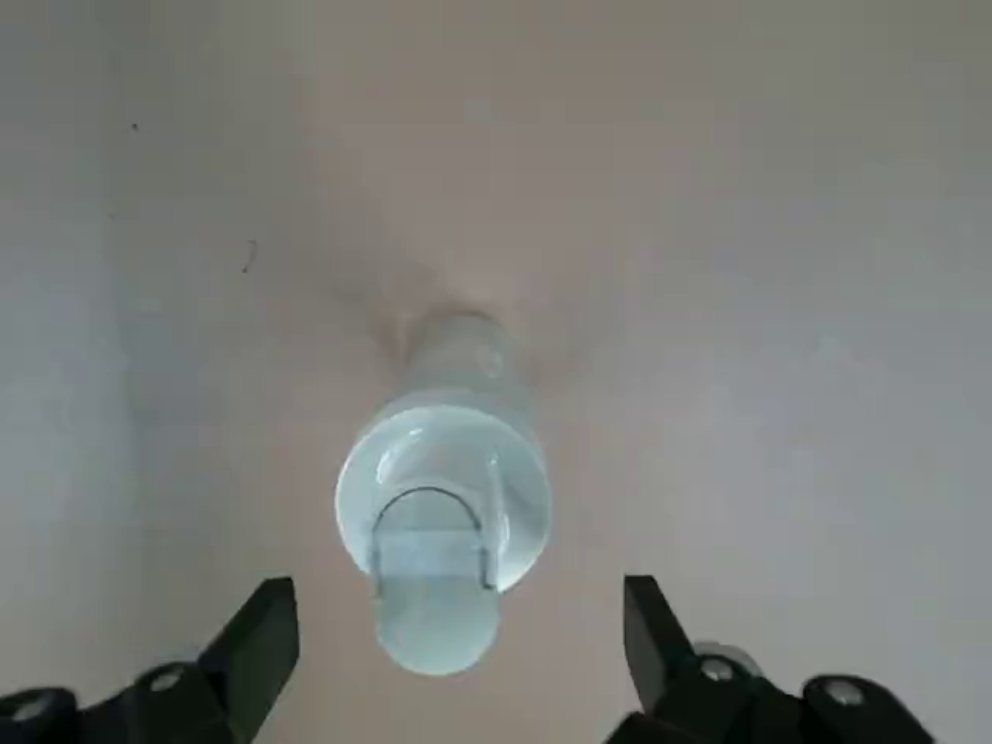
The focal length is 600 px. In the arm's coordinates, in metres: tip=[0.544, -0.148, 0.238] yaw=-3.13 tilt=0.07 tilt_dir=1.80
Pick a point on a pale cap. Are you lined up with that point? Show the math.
Pale cap: pixel (442, 513)
Spot straight below the gripper: (465, 584)
Offset right in the picture ≈ -0.004 m
Offset up in the picture ≈ 0.026 m
Picture right, in the arm's axes = (cos(yaw), sin(yaw)) = (cos(-3.13), sin(-3.13)) = (-1.000, -0.012)
Picture up, in the arm's axes = (-sin(yaw), cos(yaw)) = (0.012, -1.000)
Move = offset right · picture right + offset up · picture up = -0.004 · (-1.000, -0.012) + 0.026 · (0.012, -1.000) = (0.004, -0.026) m
Goal = tip + move = (0.544, -0.148) + (0.004, -0.026) = (0.548, -0.174) m
Distance to move = √(0.004² + (-0.026)²) = 0.026 m
Lined up (within 0.02 m)? 0.026 ≥ 0.02, so no
